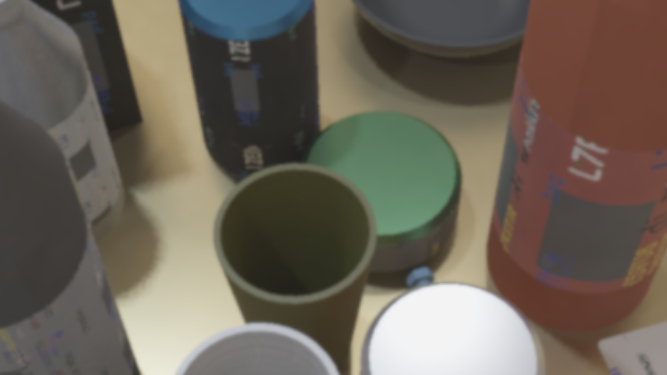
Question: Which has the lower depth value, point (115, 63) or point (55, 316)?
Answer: Closer: point (55, 316)

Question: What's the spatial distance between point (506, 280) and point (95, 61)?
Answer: They're about 0.241 m apart.

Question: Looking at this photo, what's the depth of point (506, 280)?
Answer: I'd estimate 0.588 m.

